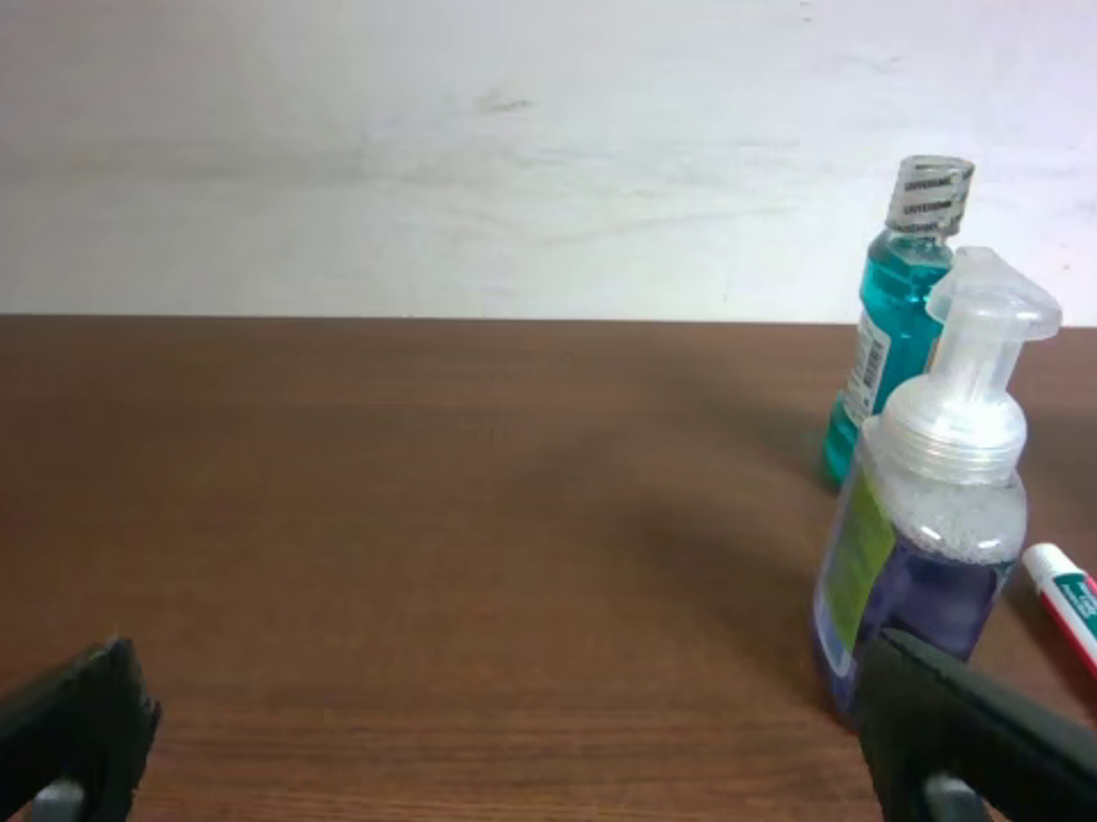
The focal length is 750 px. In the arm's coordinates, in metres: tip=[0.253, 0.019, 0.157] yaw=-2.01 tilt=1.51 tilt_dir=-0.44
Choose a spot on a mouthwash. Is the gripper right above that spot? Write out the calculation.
Mouthwash: at (892, 320)
Spot straight below the gripper: below the picture
Offset right in the picture ≈ 0.187 m
Offset up in the picture ≈ 0.269 m
Picture right, in the arm's axes = (cos(yaw), sin(yaw)) = (cos(-2.01), sin(-2.01)) = (-0.425, -0.905)
Picture up, in the arm's axes = (-sin(yaw), cos(yaw)) = (0.905, -0.425)
Move = offset right * picture right + offset up * picture up = 0.187 * (-0.425, -0.905) + 0.269 * (0.905, -0.425) = (0.164, -0.284) m
Target = tip + move = (0.253, 0.019) + (0.164, -0.284) = (0.417, -0.265) m
Distance to move = sqrt(0.164^2 + (-0.284)^2) = 0.328 m
Lined up (within 0.02 m)? 0.328 >= 0.02, so no
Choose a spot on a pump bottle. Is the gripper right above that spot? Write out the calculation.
Pump bottle: at (929, 494)
Spot straight below the gripper: below the picture
Offset right in the picture ≈ 0.135 m
Offset up in the picture ≈ 0.126 m
Picture right, in the arm's axes = (cos(yaw), sin(yaw)) = (cos(-2.01), sin(-2.01)) = (-0.425, -0.905)
Picture up, in the arm's axes = (-sin(yaw), cos(yaw)) = (0.905, -0.425)
Move = offset right * picture right + offset up * picture up = 0.135 * (-0.425, -0.905) + 0.126 * (0.905, -0.425) = (0.057, -0.176) m
Target = tip + move = (0.253, 0.019) + (0.057, -0.176) = (0.310, -0.157) m
Distance to move = sqrt(0.057^2 + (-0.176)^2) = 0.185 m
Lined up (within 0.02 m)? 0.185 >= 0.02, so no
